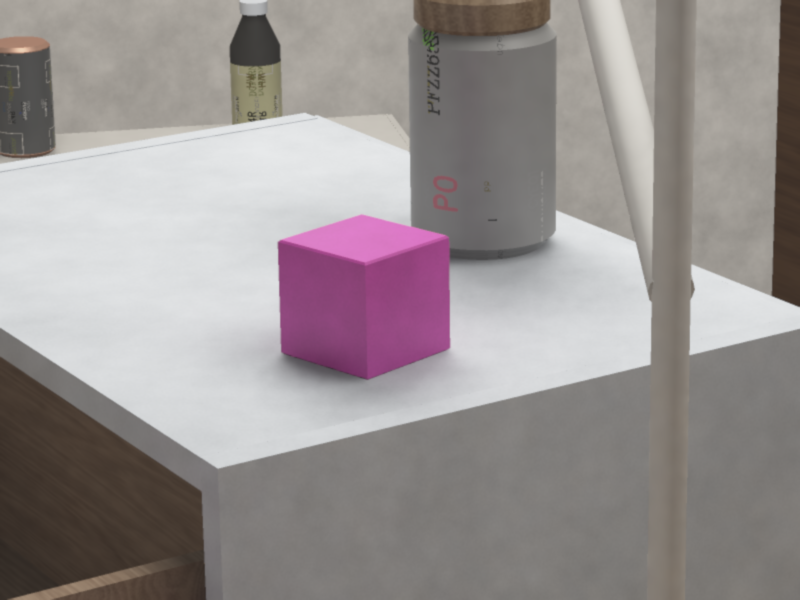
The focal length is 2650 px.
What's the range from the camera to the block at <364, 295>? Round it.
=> Roughly 0.95 metres
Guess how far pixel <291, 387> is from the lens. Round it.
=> Roughly 0.96 metres
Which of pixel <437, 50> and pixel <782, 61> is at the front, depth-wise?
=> Pixel <437, 50>
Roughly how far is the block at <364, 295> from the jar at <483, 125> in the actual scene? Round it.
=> Roughly 0.15 metres
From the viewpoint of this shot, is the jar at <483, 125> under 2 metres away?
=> Yes
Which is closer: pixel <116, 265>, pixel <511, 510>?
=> Pixel <511, 510>
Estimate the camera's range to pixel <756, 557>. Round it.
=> Roughly 1.03 metres
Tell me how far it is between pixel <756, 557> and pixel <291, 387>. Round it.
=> Roughly 0.20 metres
